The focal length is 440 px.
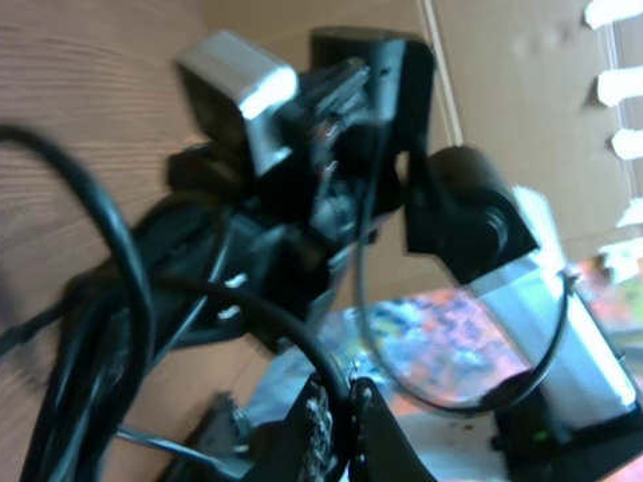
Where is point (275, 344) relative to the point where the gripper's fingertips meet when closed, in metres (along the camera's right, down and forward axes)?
(-0.028, 0.018, 0.124)

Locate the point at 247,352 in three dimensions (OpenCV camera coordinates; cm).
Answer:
(-12.3, 18.7, 73.8)

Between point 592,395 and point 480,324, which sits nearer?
point 592,395

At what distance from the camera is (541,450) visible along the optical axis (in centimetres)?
34.3

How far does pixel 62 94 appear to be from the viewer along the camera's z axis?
0.49 m

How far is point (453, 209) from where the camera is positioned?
0.792ft

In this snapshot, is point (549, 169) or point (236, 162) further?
point (549, 169)

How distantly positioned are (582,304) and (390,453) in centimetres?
30.4

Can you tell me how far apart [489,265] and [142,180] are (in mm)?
477

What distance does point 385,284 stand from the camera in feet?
3.23

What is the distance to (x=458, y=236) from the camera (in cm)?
24.9

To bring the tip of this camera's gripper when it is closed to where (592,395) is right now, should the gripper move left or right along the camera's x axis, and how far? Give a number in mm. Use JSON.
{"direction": "right", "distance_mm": 203}

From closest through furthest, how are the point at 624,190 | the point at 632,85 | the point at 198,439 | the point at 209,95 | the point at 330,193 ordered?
the point at 209,95, the point at 330,193, the point at 198,439, the point at 632,85, the point at 624,190

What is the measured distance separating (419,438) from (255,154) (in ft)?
1.09

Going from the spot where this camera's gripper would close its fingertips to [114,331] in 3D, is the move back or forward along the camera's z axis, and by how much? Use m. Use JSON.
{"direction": "forward", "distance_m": 0.062}

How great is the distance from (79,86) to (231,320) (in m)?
0.45

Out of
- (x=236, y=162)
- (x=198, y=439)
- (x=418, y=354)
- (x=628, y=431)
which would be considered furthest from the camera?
(x=418, y=354)

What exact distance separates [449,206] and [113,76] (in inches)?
20.47

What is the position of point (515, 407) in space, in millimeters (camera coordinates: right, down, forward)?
(168, 145, 367)

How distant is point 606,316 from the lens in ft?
2.99

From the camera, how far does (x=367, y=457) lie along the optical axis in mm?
60

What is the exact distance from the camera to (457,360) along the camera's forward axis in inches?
39.22

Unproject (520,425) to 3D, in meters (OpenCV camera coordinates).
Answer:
(0.170, 0.157, 0.359)

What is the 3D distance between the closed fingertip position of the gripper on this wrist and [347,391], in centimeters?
0.9

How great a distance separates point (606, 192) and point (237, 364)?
78.6cm

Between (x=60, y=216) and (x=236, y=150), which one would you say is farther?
(x=60, y=216)

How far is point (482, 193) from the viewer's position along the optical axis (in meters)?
0.24
